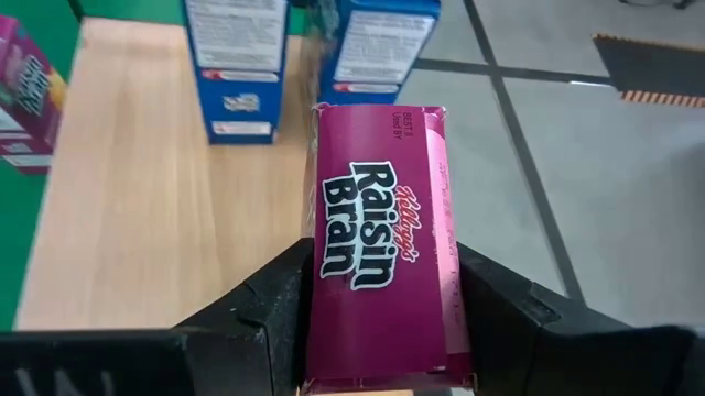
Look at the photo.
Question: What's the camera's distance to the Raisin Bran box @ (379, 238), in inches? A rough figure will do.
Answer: Close to 3 inches.

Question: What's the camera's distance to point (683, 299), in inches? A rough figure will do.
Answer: Close to 59 inches.

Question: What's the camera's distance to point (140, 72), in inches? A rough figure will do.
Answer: Close to 10 inches.

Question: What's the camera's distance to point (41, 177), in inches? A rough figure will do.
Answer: Close to 13 inches.

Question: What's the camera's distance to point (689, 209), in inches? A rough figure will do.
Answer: Close to 68 inches.

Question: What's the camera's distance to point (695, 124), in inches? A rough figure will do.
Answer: Close to 80 inches.

